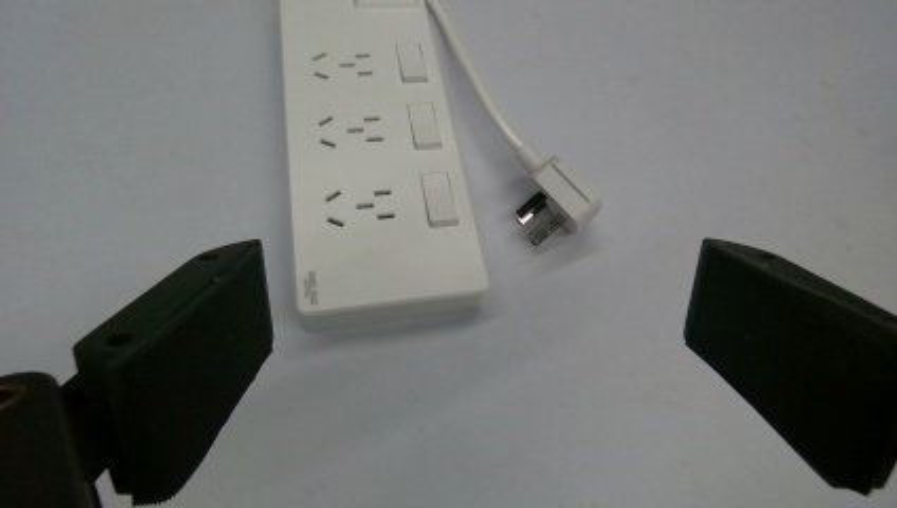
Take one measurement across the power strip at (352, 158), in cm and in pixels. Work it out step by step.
Actual size: about 8.1 cm
Opposite edges: (291, 165), (455, 147)
Size in the image = sqrt((455 - 291)^2 + (165 - 147)^2) = 165 px
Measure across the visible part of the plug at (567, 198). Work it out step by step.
Actual size: about 3.3 cm
Opposite edges: (532, 197), (598, 200)
Size in the image = sqrt((598 - 532)^2 + (200 - 197)^2) = 66 px
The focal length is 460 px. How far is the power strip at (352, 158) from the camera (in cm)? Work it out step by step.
Depth = focal length * actual size / size in the image = 460 * 8.1 / 165 = 22.6 cm
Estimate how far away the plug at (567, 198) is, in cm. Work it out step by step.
Depth = focal length * actual size / size in the image = 460 * 3.3 / 66 = 23.0 cm
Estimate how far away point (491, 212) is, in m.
0.251
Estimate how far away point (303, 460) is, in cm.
19.1
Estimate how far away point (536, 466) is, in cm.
20.3
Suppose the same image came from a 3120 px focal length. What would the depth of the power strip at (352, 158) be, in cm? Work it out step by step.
Depth = focal length * actual size / size in the image = 3120 * 8.1 / 165 = 153.2 cm
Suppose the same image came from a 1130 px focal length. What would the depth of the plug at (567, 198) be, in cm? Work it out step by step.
Depth = focal length * actual size / size in the image = 1130 * 3.3 / 66 = 56.5 cm
